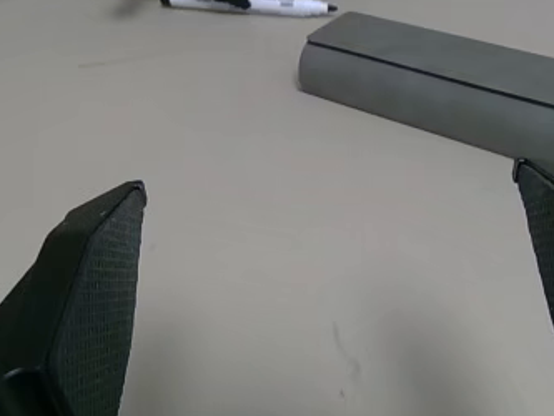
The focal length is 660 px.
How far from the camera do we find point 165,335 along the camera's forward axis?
21.2cm

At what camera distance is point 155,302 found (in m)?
0.223

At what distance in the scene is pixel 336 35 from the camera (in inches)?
12.60

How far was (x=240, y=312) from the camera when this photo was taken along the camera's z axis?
8.68 inches

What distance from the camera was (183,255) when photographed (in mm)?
240

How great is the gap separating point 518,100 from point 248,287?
13.9 centimetres

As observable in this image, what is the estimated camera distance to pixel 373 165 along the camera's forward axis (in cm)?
28.5

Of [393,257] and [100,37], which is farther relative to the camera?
[100,37]

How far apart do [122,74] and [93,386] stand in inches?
10.83

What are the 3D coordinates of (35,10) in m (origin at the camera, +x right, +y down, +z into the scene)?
(-0.157, -0.128, 0.418)

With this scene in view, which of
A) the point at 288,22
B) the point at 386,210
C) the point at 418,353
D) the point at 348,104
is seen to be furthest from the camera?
the point at 288,22

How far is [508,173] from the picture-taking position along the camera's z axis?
0.281 meters

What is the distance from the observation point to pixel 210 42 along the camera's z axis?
0.379m

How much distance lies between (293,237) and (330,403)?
0.072 m

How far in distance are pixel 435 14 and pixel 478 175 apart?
0.177m

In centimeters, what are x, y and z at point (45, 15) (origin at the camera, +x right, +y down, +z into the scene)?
(-14.7, -12.3, 41.0)

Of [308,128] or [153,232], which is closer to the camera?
[153,232]

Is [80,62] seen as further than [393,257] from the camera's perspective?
Yes

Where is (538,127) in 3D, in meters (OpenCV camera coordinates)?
(0.108, -0.034, 0.269)

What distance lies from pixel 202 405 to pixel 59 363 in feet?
0.376

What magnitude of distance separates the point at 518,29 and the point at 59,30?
0.931ft

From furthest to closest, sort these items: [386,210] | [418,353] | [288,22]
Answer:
[288,22] → [386,210] → [418,353]

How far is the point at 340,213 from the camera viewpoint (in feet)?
0.852
